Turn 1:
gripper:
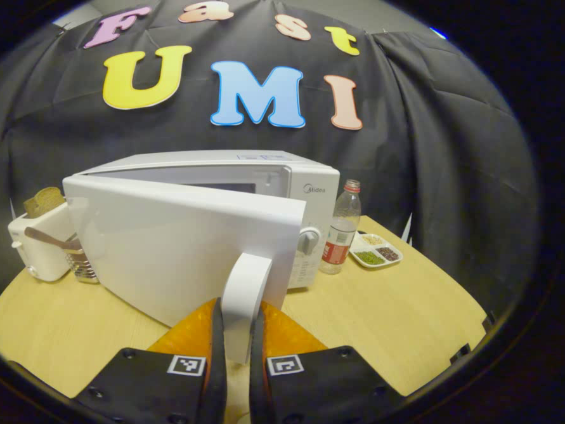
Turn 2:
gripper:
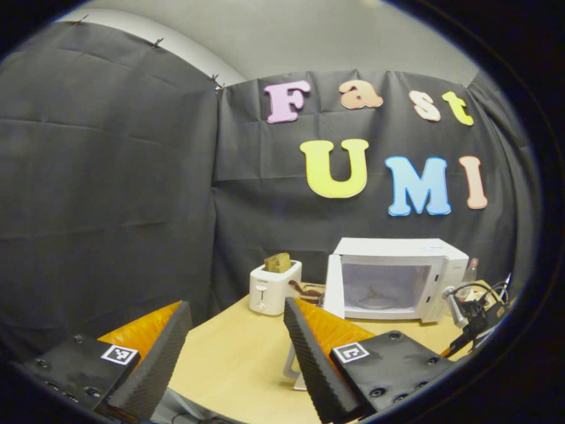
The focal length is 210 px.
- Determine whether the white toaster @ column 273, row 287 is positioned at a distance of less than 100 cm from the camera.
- Yes
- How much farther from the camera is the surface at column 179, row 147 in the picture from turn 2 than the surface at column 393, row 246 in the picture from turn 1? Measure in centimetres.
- 26.8 cm
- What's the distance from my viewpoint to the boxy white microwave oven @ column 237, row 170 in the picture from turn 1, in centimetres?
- About 26.5 cm
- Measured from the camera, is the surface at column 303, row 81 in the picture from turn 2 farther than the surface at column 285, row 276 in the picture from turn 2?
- Yes
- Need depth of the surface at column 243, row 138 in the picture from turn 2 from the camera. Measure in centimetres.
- About 111.6 cm
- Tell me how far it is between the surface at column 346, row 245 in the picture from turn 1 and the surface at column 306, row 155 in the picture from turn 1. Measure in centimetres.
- About 47.7 cm
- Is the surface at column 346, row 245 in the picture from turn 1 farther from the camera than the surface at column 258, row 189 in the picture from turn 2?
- No
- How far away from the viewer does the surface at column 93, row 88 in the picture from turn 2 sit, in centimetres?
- About 36.5 cm
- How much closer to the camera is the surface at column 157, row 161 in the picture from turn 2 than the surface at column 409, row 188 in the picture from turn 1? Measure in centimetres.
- 25.8 cm
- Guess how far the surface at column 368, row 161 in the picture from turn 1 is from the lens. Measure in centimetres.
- About 85.9 cm
